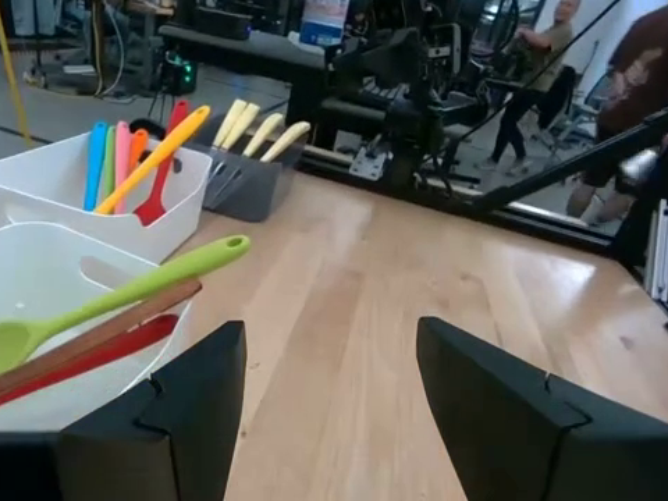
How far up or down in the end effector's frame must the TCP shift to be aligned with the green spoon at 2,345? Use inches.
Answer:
Down 3.5 inches
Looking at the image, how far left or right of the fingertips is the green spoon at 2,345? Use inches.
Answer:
Left 7.1 inches
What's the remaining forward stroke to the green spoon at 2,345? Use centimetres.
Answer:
13.7 centimetres
